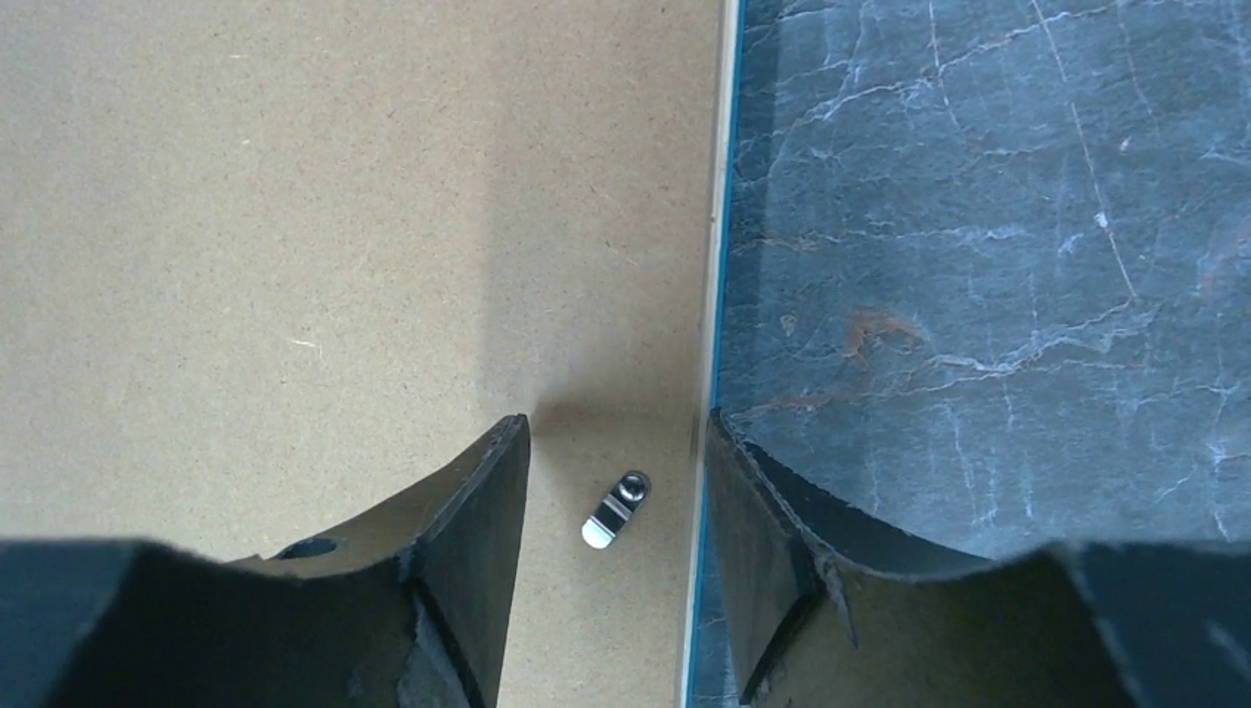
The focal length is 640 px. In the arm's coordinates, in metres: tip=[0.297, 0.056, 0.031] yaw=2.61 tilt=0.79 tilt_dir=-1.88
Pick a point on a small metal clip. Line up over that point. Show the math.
Small metal clip: at (632, 487)
Going straight down, the gripper lands at: (629, 414)
Gap right in the picture ≈ 0.001 m
Gap up in the picture ≈ -0.019 m
Picture right, in the arm's axes = (cos(yaw), sin(yaw)) = (cos(2.61), sin(2.61)) = (-0.862, 0.507)
Picture up, in the arm's axes = (-sin(yaw), cos(yaw)) = (-0.507, -0.862)
Move = gap right · picture right + gap up · picture up = 0.001 · (-0.862, 0.507) + (-0.019) · (-0.507, -0.862) = (0.009, 0.017) m
Target = tip + move = (0.297, 0.056) + (0.009, 0.017) = (0.306, 0.073) m
Distance to move = √(0.009² + 0.017²) = 0.019 m
Lined up before the move (within 0.02 m)? 0.019 < 0.02, so yes
